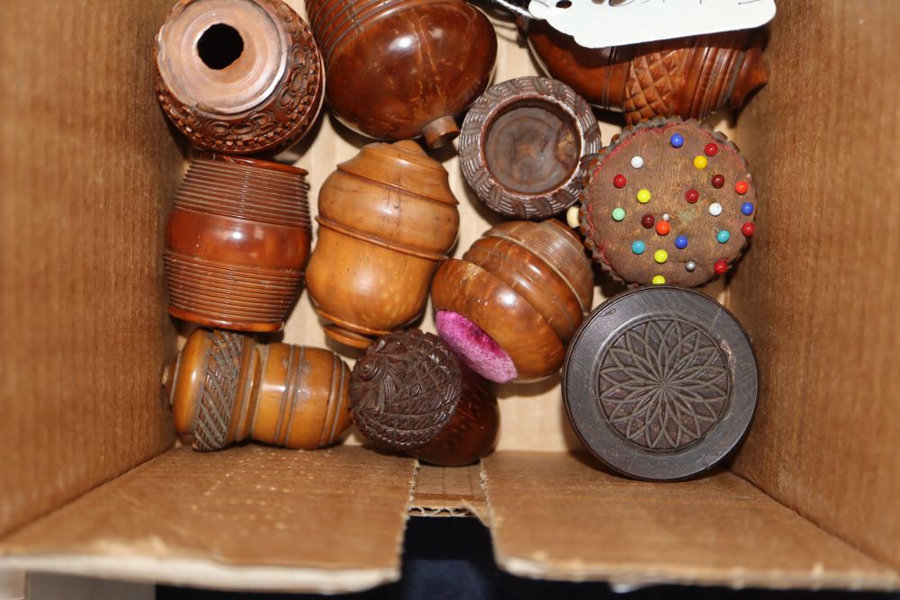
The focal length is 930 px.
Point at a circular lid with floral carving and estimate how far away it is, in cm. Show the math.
Position in the image: (660, 383)
Edge pixels: (566, 405), (755, 362)
Size in the image = √((755 - 566)² + (405 - 362)²) = 194 px
Real size ≈ 4.9 cm
Distance = focal length · real size / size in the image = 930 · 4.9 / 194 = 23.5 cm
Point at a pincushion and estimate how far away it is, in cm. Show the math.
Position in the image: (669, 204)
Edge pixels: (586, 238), (748, 172)
Size in the image = √((748 - 586)² + (238 - 172)²) = 175 px
Real size ≈ 4.6 cm
Distance = focal length · real size / size in the image = 930 · 4.6 / 175 = 24.4 cm
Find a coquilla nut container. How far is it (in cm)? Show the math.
Position in the image: (380, 241)
Edge pixels: (347, 344), (410, 140)
Size in the image = √((410 - 347)² + (344 - 140)²) = 214 px
Real size ≈ 5.6 cm
Distance = focal length · real size / size in the image = 930 · 5.6 / 214 = 24.3 cm
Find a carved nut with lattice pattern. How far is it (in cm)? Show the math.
Position in the image: (256, 392)
Edge pixels: (163, 381), (346, 403)
Size in the image = √((346 - 163)² + (403 - 381)²) = 184 px
Real size ≈ 4.9 cm
Distance = focal length · real size / size in the image = 930 · 4.9 / 184 = 24.8 cm
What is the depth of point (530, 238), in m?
0.25
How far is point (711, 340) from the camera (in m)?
0.24
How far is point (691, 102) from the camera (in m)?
0.25
